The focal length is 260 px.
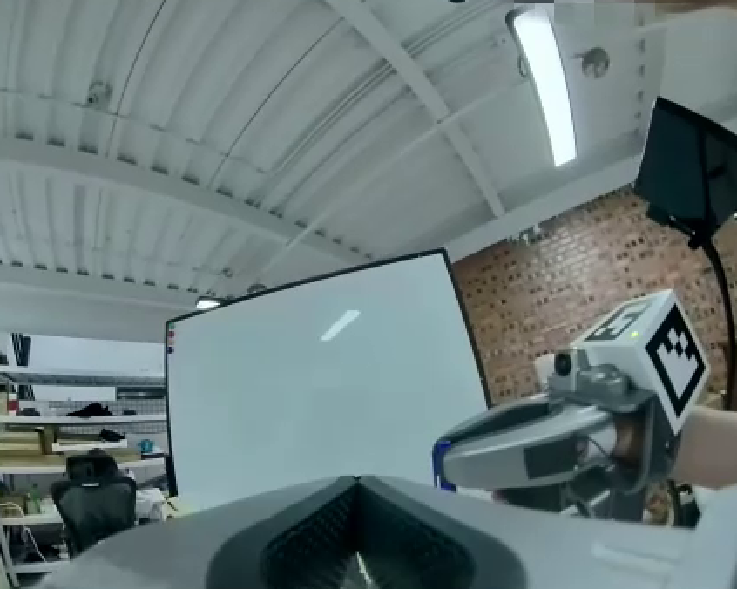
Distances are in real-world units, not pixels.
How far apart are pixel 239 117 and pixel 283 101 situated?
0.871 feet

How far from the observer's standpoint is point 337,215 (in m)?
2.313

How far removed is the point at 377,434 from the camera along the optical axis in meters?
0.709

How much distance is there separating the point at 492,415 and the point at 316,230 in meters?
2.437

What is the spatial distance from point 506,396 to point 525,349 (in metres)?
0.433

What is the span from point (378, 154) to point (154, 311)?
3.040 metres

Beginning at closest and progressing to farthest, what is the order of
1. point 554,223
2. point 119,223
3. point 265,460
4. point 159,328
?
point 265,460 → point 119,223 → point 554,223 → point 159,328

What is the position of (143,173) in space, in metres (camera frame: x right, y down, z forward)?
(-1.401, -0.843, 1.324)

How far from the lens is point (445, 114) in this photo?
1433mm

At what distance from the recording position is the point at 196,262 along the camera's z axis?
7.572 ft

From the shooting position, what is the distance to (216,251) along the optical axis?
2.276m

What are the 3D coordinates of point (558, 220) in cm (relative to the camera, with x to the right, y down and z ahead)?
(164.0, -69.0, 205.7)

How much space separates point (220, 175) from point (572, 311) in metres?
2.807

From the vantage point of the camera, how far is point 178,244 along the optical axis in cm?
203.1

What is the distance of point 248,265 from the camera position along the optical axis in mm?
2597

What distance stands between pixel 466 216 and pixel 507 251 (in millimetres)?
619

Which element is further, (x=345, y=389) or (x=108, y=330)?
(x=108, y=330)

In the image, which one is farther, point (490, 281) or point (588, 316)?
point (490, 281)

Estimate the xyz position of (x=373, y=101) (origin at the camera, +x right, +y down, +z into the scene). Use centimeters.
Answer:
(4.6, -116.9, 146.4)

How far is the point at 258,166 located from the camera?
1676 mm

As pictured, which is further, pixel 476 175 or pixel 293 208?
pixel 293 208

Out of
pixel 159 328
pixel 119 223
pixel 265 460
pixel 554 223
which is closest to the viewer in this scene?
pixel 265 460

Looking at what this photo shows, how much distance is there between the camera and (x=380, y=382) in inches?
30.34
